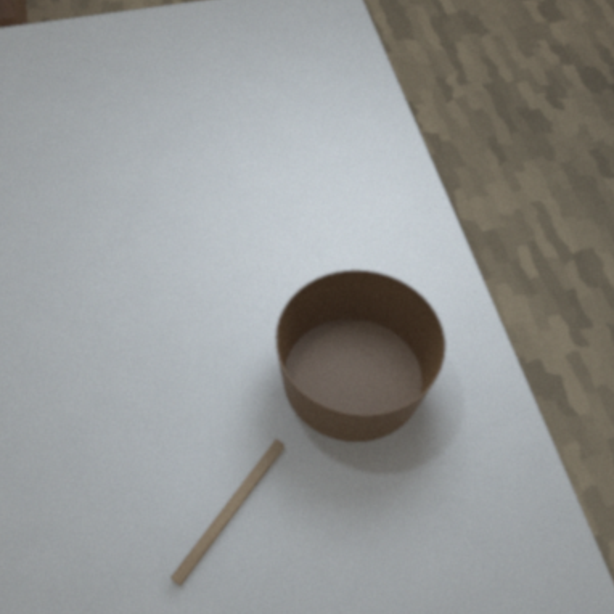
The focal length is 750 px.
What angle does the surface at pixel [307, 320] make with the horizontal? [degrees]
83°
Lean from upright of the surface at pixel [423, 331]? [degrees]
6°
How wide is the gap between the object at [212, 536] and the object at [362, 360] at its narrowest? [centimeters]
4.8 cm
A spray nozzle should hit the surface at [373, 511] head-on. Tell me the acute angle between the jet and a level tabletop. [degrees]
90°
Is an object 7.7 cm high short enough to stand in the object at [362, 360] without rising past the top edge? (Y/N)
Y
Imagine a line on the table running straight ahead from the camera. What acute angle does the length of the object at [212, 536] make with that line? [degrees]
31°
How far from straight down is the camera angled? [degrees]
34°
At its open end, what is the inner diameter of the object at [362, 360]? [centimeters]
23.7 cm
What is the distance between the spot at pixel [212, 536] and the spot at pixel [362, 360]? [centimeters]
36.0 cm
